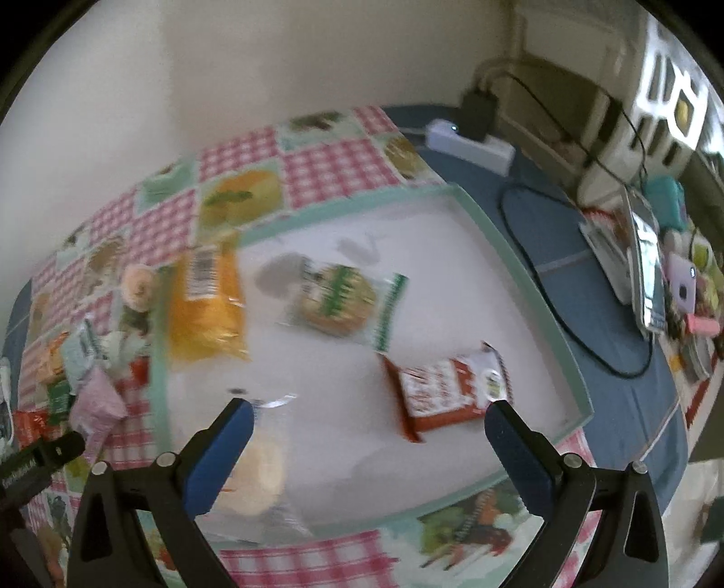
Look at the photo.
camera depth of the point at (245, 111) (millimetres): 323
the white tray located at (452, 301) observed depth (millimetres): 210
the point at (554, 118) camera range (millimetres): 404
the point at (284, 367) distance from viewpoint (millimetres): 192
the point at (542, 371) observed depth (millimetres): 180
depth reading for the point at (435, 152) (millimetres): 314
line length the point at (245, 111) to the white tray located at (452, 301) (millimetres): 428
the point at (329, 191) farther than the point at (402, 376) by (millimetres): 118
